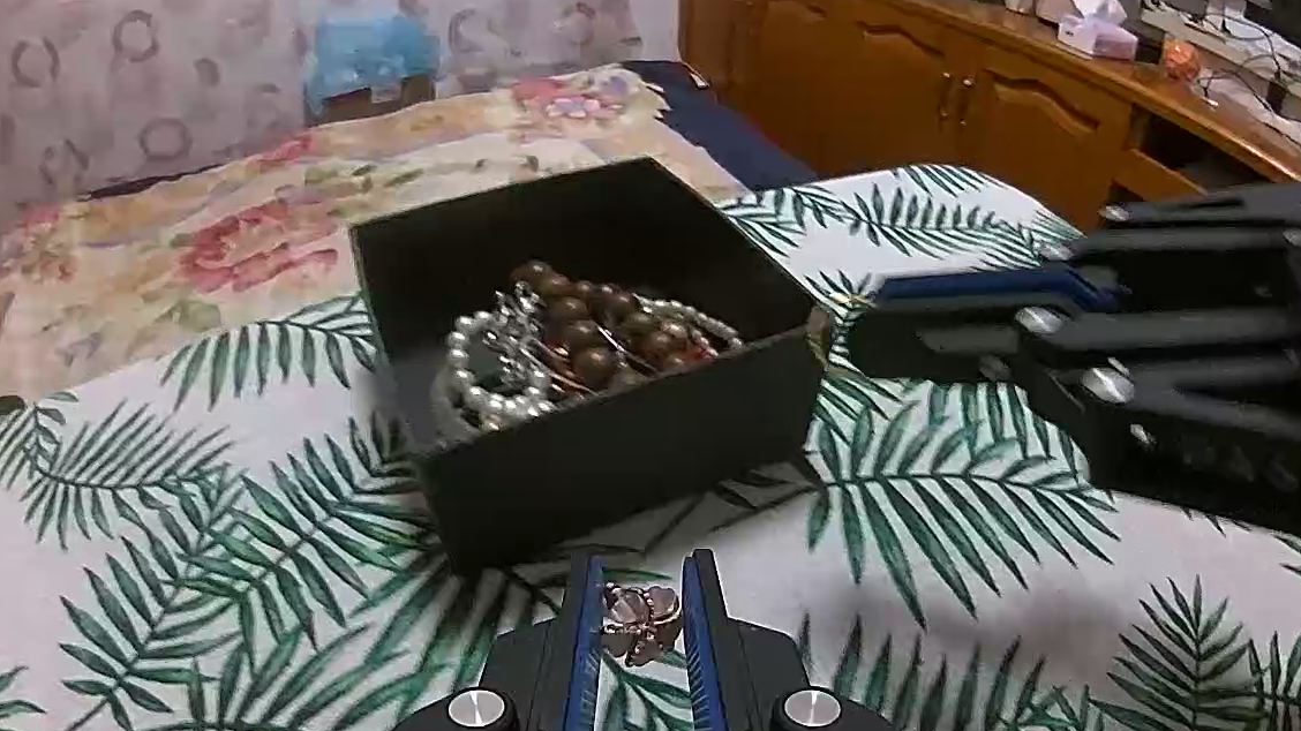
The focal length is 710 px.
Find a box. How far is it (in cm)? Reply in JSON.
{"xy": [506, 494], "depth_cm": 18.6}
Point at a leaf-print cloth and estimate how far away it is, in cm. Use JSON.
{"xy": [167, 566], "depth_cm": 19.8}
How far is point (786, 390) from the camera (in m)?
0.21
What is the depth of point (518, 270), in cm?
27.4
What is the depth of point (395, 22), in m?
1.68
